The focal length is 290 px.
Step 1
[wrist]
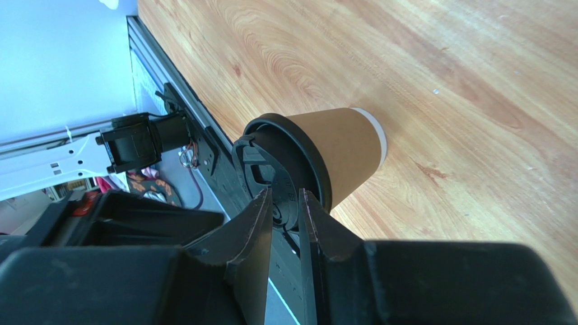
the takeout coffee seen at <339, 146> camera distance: 197 mm
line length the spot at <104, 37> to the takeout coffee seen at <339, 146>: 694 mm
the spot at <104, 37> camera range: 654 mm
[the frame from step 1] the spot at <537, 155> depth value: 165 mm
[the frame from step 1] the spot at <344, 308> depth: 50 mm
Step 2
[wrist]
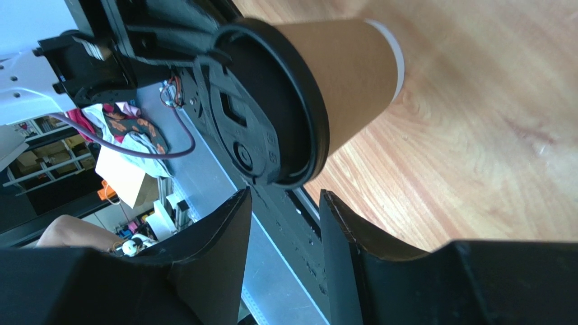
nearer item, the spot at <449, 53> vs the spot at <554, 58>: the spot at <554, 58>
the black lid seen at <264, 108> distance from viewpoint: 116 mm
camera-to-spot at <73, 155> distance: 4293 mm
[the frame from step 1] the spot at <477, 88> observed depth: 176 mm
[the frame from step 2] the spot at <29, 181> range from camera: 4127 mm
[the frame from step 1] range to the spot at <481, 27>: 165 mm
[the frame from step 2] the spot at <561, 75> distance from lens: 125 mm
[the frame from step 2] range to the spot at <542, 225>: 156 mm
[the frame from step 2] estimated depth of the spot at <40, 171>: 4151 mm
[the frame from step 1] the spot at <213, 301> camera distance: 52 mm
